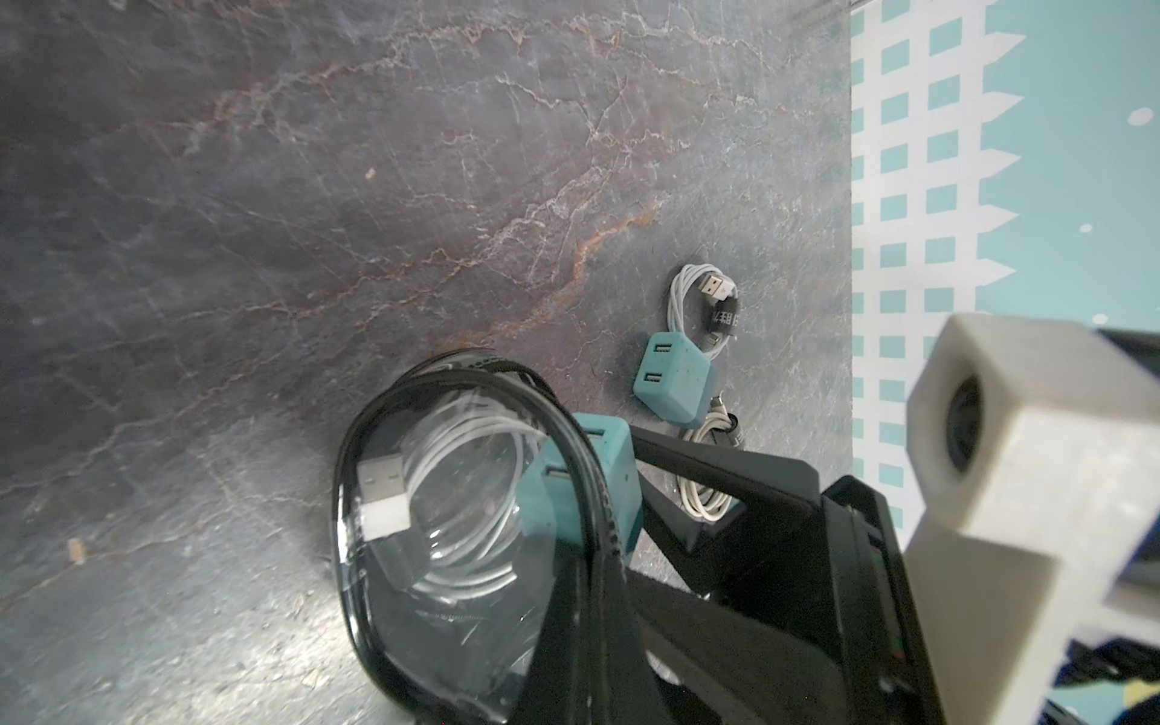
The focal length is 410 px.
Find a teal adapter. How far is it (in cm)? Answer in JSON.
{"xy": [674, 376], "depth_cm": 22.6}
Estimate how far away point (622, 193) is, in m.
0.230
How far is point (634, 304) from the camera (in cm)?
24.0
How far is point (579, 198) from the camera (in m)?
0.207
